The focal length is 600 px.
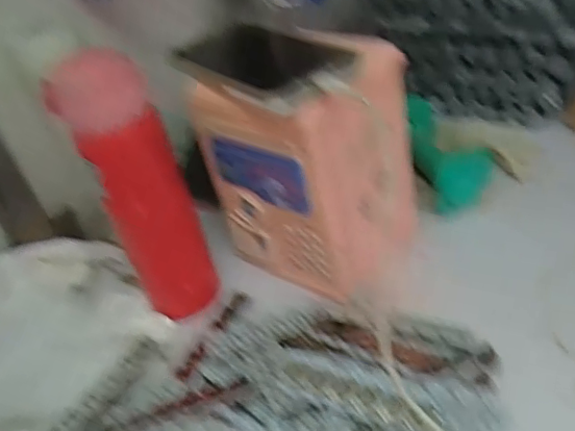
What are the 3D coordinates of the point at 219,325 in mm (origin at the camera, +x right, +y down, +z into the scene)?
(-57, 92, 509)

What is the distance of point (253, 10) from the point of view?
2.517 ft

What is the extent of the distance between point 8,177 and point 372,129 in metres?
0.334

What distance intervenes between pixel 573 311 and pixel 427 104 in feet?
1.109

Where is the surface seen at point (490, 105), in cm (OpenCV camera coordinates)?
(23.3, -12.7, 68.3)

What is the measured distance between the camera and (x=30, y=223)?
58.7 cm

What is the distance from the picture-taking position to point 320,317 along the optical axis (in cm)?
48.8

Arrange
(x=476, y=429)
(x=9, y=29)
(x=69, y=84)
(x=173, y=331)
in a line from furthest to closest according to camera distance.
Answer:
(x=9, y=29), (x=173, y=331), (x=69, y=84), (x=476, y=429)

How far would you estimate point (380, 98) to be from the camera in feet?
1.523

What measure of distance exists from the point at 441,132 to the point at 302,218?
0.254 meters

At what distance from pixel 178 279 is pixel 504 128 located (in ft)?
1.302

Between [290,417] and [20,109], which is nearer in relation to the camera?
[290,417]

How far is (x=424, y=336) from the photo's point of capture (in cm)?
44.3

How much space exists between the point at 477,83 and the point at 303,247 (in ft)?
1.089

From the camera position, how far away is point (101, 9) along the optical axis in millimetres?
638

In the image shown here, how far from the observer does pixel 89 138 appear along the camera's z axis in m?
0.433

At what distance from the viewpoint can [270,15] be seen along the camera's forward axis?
77.3 centimetres

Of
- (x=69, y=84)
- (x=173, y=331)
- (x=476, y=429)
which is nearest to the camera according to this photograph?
(x=476, y=429)

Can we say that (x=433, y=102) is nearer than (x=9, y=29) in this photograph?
No

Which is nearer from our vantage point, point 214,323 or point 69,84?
point 69,84

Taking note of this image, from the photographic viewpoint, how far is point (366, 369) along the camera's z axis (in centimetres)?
42.5

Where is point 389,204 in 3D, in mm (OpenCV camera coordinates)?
(84, -9, 497)

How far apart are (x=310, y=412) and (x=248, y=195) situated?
7.19 inches
